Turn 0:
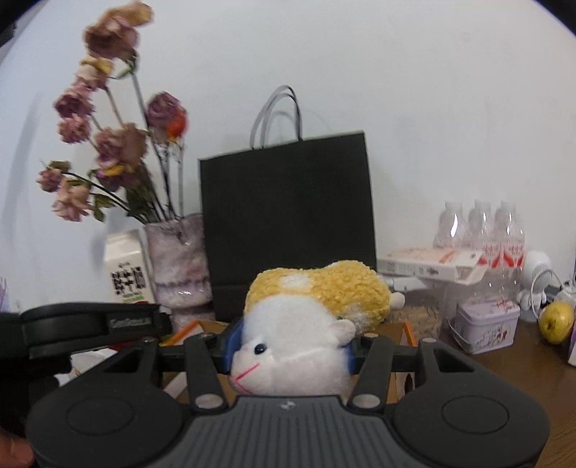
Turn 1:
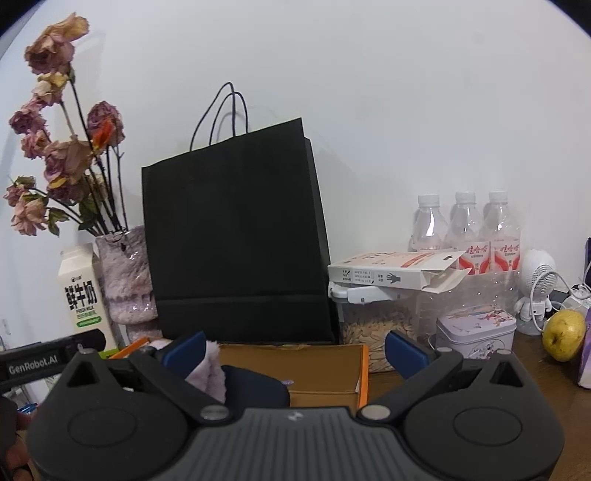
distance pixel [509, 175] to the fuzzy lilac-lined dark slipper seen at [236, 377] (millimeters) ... 491
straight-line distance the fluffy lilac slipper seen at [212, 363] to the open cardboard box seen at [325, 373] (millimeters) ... 166
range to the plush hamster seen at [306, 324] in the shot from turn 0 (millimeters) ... 109
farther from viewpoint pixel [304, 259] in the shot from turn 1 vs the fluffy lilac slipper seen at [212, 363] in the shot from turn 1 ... pixel [304, 259] in the shot from turn 1
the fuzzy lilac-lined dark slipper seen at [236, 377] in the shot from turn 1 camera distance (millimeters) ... 209
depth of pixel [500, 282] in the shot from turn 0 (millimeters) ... 370
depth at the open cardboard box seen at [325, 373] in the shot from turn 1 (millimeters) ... 303
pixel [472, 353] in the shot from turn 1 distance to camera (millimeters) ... 273
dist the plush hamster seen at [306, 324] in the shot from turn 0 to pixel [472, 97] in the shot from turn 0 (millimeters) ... 532
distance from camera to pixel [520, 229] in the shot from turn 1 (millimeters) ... 324
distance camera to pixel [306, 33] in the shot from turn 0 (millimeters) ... 378
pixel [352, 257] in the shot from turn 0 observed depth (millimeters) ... 348
